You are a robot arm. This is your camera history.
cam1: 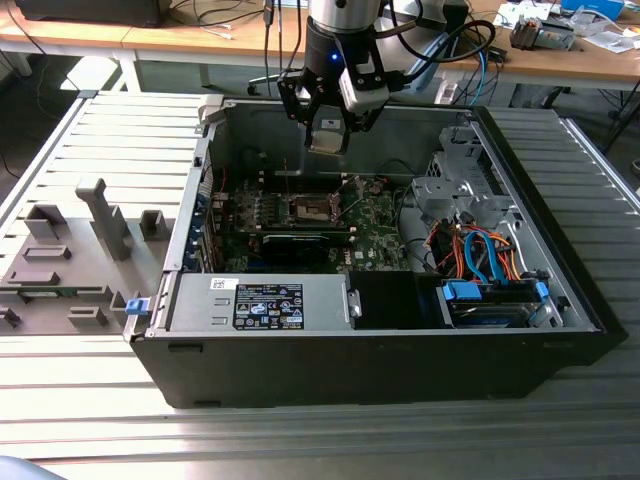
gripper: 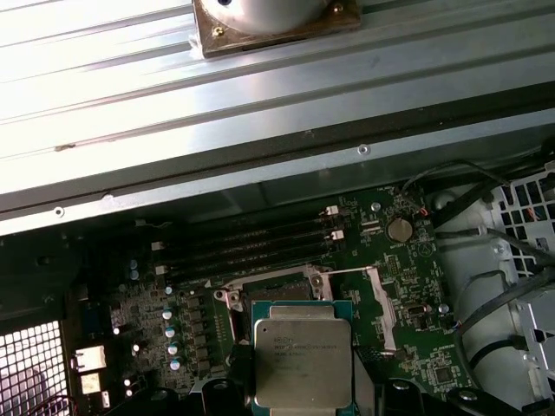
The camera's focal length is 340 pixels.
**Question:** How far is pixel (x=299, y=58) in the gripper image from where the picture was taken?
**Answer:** I'd say 32.7 centimeters.

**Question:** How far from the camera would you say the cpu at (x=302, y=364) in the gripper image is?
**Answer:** It's about 14.4 centimeters away.

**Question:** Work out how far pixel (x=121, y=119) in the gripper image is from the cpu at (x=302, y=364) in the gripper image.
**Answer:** Best guess: 28.8 centimeters.

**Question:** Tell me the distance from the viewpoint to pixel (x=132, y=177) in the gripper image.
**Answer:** Depth: 15.2 centimeters.

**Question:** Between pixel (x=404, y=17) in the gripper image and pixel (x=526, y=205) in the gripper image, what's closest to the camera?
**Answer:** Looks like pixel (x=526, y=205) in the gripper image.

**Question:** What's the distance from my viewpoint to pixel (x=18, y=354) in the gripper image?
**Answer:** I'd say 21.7 centimeters.

